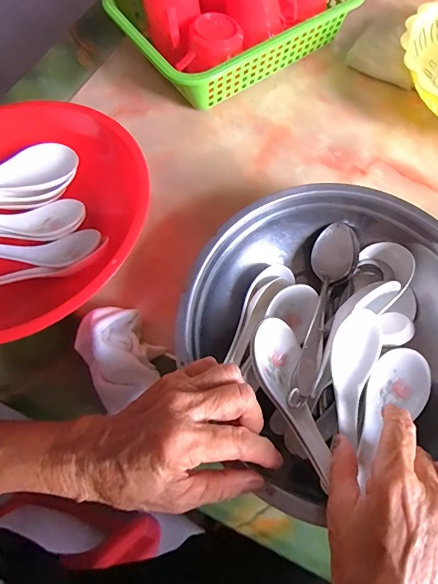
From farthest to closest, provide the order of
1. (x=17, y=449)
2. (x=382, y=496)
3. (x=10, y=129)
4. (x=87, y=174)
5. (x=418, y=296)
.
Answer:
1. (x=87, y=174)
2. (x=10, y=129)
3. (x=418, y=296)
4. (x=17, y=449)
5. (x=382, y=496)

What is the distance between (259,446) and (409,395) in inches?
5.78

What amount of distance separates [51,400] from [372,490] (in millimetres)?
293

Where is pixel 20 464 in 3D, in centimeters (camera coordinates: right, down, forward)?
(-12.4, 10.6, 28.1)

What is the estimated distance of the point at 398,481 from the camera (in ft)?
0.719

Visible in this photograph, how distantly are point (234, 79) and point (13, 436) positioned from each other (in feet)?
1.364

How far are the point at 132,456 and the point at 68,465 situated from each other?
0.048 m

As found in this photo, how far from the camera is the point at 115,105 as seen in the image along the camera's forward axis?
0.490 meters

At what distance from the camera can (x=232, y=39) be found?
1.346 feet

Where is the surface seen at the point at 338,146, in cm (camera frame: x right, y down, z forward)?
(15.0, -18.2, 44.3)

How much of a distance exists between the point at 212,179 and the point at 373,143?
0.678ft

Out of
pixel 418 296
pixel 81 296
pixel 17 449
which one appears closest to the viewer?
pixel 17 449

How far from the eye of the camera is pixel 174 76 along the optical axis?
0.406m

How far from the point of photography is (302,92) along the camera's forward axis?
1.560 ft

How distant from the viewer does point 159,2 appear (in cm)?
40.8

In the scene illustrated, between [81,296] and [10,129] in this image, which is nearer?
[81,296]

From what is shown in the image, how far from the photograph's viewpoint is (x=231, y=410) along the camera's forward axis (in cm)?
26.6

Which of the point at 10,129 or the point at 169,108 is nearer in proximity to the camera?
the point at 10,129

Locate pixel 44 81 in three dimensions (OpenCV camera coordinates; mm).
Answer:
(-246, -300, 524)

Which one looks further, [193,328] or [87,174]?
[87,174]

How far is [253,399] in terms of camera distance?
269 mm

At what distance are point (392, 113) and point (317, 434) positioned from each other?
39.9 centimetres

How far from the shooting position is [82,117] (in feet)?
1.343
